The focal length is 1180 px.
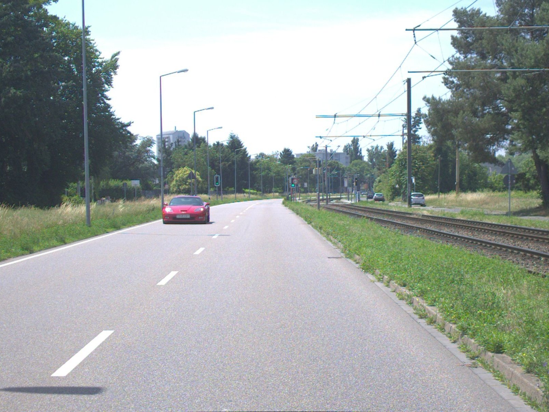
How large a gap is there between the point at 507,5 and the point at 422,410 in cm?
7237

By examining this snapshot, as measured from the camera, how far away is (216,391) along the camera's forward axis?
354 inches

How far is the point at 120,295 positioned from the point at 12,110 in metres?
64.4

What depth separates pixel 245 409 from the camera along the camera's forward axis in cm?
821

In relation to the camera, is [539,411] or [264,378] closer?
[539,411]

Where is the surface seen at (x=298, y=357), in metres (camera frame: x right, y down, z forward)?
(0.22, 1.38, 10.81)

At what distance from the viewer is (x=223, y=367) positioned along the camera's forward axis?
10.2 meters

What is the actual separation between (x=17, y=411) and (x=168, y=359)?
256 cm

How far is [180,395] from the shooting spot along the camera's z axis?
8753 mm

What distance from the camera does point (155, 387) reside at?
9077 millimetres

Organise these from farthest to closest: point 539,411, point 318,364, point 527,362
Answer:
point 318,364 → point 527,362 → point 539,411

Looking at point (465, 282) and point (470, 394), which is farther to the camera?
point (465, 282)

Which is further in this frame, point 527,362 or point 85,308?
point 85,308

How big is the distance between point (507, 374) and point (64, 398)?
3494 mm

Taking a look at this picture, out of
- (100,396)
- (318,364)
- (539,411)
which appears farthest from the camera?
(318,364)

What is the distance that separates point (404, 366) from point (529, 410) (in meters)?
2.09

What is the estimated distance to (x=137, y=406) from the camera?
8177 millimetres

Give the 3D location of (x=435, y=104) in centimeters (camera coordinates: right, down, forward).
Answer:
(1089, -684, 7951)

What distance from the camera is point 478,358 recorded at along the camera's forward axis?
34.2ft

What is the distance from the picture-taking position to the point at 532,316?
11.7 meters

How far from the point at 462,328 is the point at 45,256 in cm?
1613

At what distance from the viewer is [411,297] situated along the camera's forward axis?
635 inches

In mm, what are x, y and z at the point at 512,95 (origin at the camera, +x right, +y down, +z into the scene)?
(15242, -7011, 75263)
